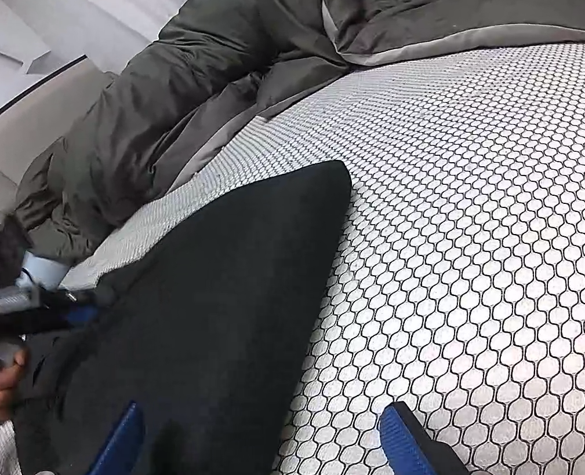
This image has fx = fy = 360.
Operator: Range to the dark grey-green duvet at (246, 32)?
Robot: That's 28.3in.
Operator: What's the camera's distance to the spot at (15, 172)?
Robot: Roughly 47.4in.
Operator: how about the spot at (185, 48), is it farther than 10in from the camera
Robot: yes
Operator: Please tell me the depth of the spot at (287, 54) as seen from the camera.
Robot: Approximately 27.9in.
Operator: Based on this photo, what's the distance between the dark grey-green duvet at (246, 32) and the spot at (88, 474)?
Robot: Around 33.3in, point to point.
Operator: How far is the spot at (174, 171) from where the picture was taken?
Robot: 30.5in, roughly.
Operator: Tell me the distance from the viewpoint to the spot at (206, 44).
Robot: It's roughly 29.9in from the lens.
